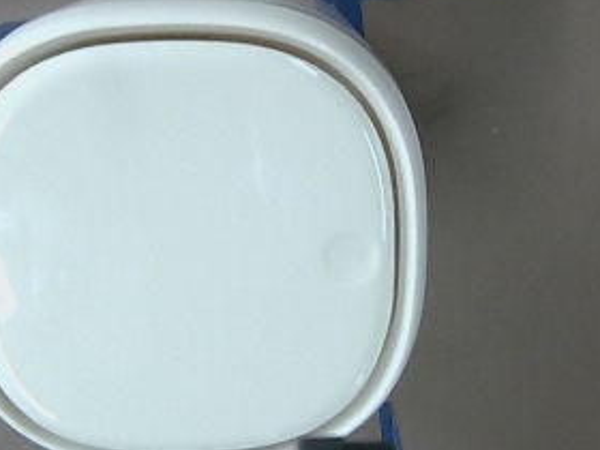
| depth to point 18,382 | 27.2 cm |
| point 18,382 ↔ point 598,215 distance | 24.1 cm |
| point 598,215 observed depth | 40.4 cm |
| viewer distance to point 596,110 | 38.9 cm |
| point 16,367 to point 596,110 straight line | 24.1 cm |
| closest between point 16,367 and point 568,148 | point 16,367 |
